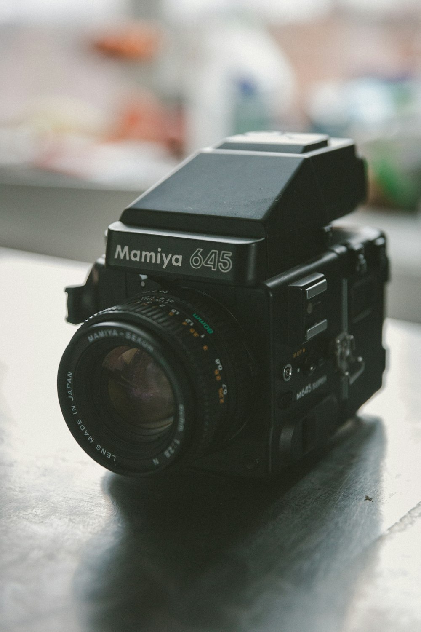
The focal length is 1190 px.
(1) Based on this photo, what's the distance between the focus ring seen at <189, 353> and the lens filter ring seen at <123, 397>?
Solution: That's roughly 5.0 cm.
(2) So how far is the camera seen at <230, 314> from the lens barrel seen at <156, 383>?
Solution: Around 4.2 cm, point to point.
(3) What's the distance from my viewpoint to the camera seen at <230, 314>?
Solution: Roughly 49.1 cm.
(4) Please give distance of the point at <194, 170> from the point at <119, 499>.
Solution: That's roughly 14.6 cm.
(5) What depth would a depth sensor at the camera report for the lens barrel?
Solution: Somewhere near 49.3 cm.
